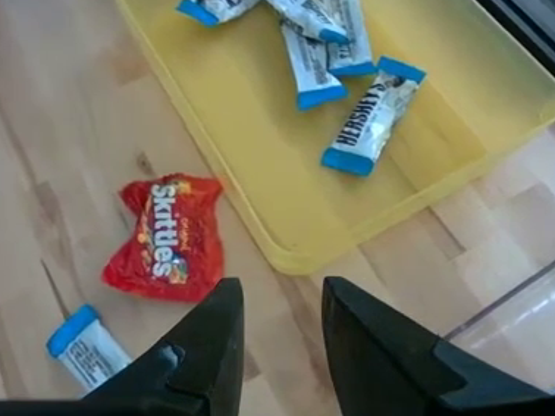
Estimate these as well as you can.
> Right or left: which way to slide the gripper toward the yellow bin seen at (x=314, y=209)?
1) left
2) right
2
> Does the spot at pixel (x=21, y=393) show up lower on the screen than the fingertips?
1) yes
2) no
1
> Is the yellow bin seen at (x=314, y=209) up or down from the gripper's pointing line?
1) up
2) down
2
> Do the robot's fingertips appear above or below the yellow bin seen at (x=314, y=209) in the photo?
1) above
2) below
2
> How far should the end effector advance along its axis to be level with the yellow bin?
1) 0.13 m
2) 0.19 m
2
